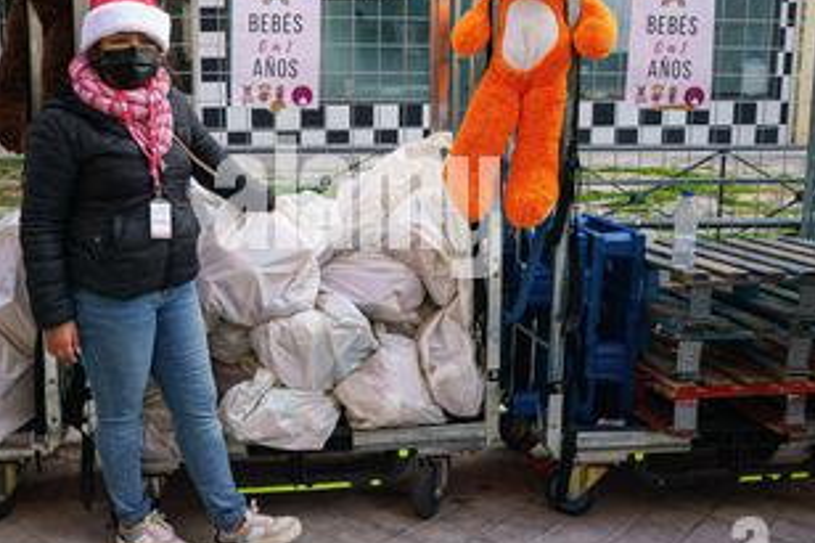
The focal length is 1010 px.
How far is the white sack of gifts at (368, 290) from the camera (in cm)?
373.4
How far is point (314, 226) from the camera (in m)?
3.832
